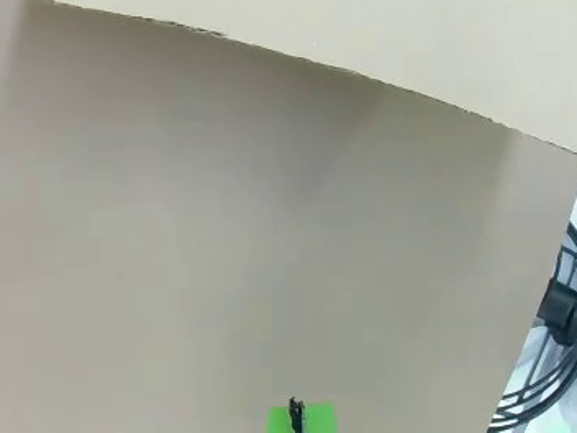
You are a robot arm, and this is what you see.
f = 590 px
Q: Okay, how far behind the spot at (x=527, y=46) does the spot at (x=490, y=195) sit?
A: 15.8 centimetres
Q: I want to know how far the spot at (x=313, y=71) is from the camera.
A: 40.1 centimetres
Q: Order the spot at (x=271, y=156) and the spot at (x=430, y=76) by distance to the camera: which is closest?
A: the spot at (x=430, y=76)
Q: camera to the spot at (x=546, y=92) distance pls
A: 23.9 centimetres
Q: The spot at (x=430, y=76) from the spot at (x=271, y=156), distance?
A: 19.2 centimetres
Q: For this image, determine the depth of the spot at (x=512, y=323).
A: 42.0 centimetres
